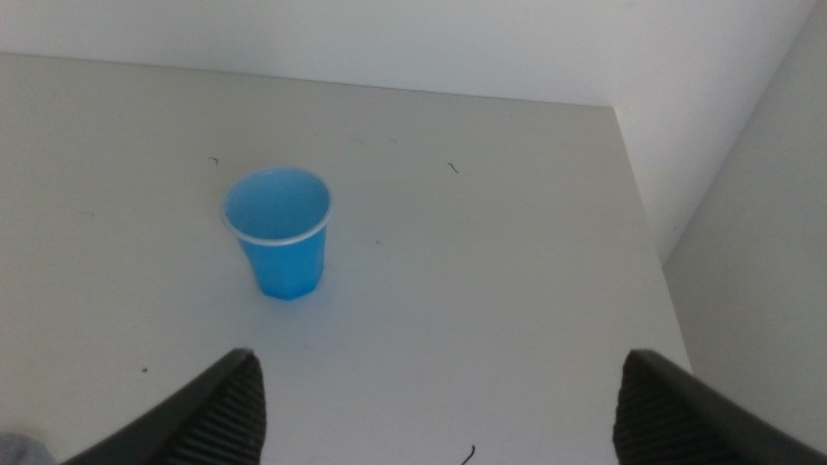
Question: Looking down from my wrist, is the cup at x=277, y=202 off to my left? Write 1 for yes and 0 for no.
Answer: 1

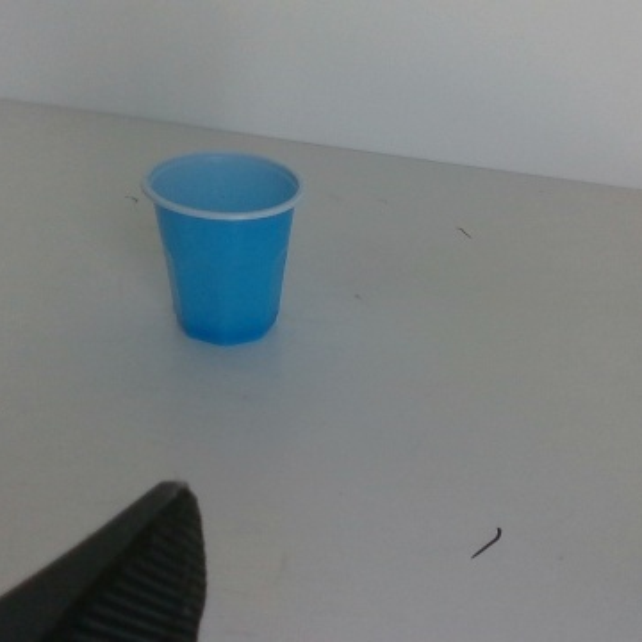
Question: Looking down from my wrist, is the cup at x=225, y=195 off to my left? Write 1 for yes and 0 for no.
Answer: 1

